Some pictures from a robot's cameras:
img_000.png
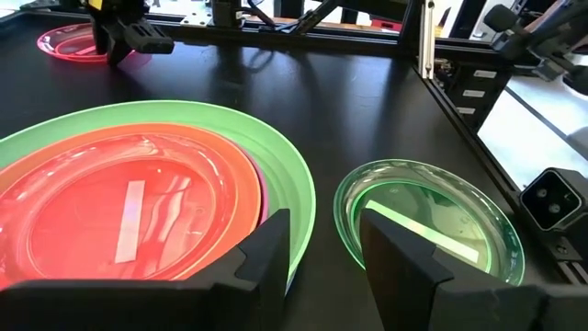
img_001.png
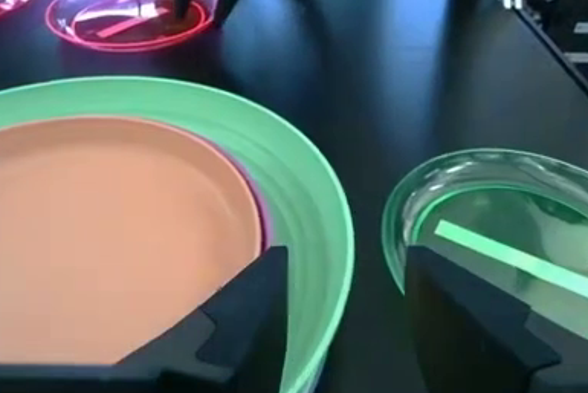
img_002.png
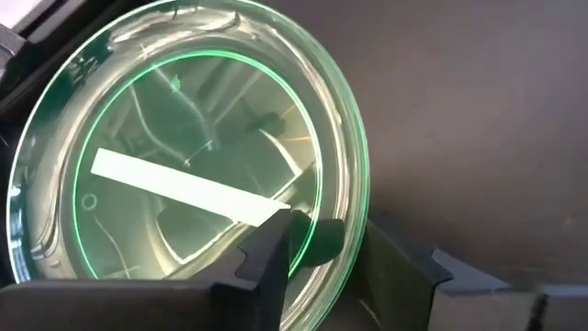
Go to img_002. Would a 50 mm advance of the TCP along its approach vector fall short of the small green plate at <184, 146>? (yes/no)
no
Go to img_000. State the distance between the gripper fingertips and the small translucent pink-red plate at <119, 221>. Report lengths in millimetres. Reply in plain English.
Distance from the fingertips to the small translucent pink-red plate at <119, 221>: 164 mm.
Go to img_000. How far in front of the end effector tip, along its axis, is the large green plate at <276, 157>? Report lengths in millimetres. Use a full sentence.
The forward distance from the fingertips along the gripper's pointing direction to the large green plate at <276, 157> is 167 mm.
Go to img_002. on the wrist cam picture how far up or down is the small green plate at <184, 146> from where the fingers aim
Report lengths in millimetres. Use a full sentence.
To line the gripper up with the small green plate at <184, 146> in its own frame, it must move 19 mm up.
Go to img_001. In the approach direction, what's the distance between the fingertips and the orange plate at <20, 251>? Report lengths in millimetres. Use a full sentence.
Along where the gripper points, the separation between its tips and the orange plate at <20, 251> is 117 mm.
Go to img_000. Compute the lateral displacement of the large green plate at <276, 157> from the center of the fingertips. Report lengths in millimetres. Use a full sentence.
Compared with the fingertips, the large green plate at <276, 157> sits off to the side by 30 mm to the left.
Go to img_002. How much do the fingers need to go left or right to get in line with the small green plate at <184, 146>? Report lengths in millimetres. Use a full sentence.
The lateral move that lines the hand up with the small green plate at <184, 146> is 61 mm to the left.
